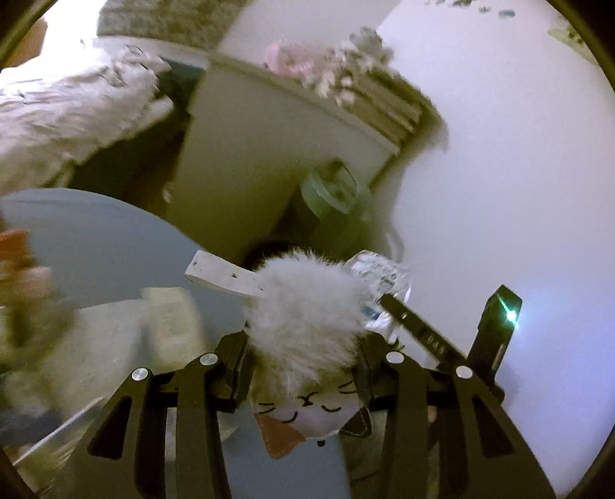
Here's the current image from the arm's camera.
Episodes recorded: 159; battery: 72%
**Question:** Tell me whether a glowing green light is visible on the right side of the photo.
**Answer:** Yes, a small green light is glowing on a black part at the right.

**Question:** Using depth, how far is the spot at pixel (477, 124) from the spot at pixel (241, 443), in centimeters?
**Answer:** Around 75.2 centimetres.

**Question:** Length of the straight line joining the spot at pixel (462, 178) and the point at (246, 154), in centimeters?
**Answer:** Around 55.7 centimetres.

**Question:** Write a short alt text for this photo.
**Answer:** A black gripper holds a fluffy white item with a sleepy cartoon face above a cluttered surface in a room.

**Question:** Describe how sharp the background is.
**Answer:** Blurry and out of focus

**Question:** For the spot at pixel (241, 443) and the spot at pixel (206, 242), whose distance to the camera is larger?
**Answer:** The spot at pixel (206, 242).

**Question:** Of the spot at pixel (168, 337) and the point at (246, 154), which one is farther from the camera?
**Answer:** The point at (246, 154).

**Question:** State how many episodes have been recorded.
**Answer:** 159 episodes have been recorded.

